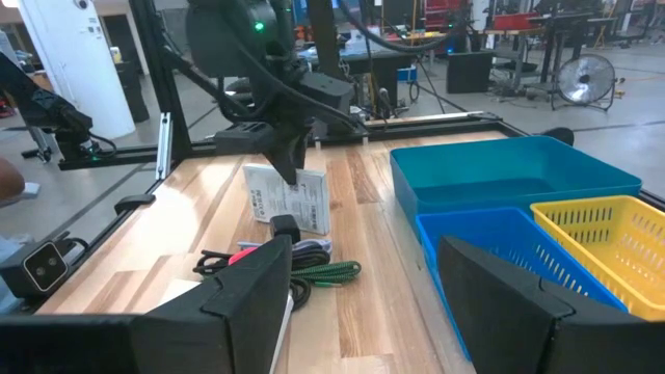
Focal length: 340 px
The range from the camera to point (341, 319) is 32cm.
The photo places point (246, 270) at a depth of 8cm.
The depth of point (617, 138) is 291cm.
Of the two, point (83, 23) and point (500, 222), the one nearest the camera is point (500, 222).
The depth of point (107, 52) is 340cm.
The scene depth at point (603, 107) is 366cm.
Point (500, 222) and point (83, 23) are 423cm apart.
